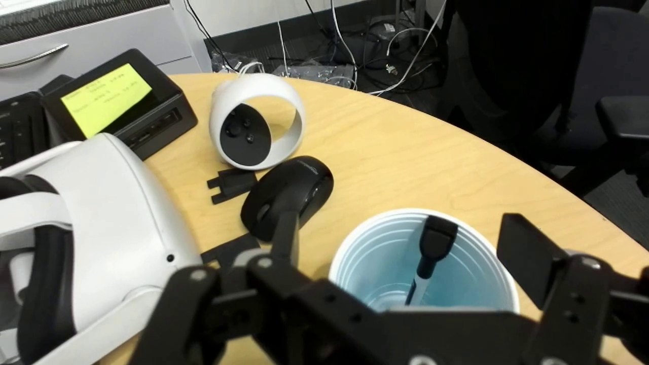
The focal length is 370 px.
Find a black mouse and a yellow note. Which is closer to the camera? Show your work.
Black mouse: pixel (294, 189), depth ≈ 33.3 cm
Yellow note: pixel (102, 99), depth ≈ 38.5 cm
Compare the depths: 33.3 < 38.5
Answer: black mouse
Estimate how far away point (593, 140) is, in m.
0.691
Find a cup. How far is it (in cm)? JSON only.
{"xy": [377, 257], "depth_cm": 24.6}
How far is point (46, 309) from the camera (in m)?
0.228
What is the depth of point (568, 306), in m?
0.088
